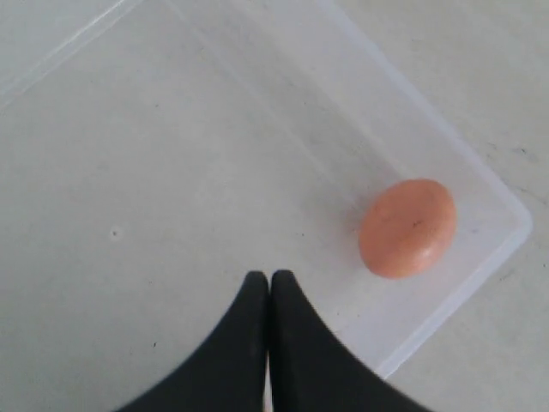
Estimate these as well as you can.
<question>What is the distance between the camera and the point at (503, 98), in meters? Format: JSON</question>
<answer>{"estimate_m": 0.262}</answer>
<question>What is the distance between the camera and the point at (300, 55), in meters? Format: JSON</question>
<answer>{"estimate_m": 0.259}</answer>
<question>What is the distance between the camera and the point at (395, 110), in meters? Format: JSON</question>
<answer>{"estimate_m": 0.258}</answer>
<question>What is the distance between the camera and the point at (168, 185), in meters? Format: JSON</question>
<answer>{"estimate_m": 0.241}</answer>
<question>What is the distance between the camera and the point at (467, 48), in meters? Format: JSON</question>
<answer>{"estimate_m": 0.266}</answer>
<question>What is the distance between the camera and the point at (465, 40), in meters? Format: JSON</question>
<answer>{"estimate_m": 0.267}</answer>
